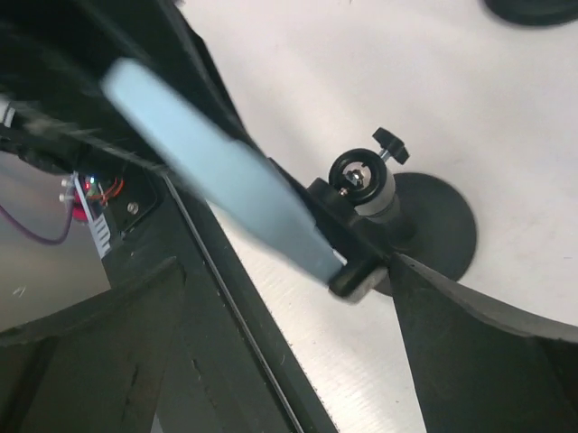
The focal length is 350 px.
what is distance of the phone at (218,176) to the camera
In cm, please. Roughly 8.3 cm.
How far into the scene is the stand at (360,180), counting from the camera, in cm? Roughly 16.5 cm.
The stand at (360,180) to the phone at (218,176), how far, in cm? Roughly 9.7 cm.
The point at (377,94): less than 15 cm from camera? No.
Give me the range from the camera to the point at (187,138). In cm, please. Roughly 8.7 cm.
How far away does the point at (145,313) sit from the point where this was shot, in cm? Roughly 10.9 cm.
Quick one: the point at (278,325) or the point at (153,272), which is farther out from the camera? The point at (278,325).
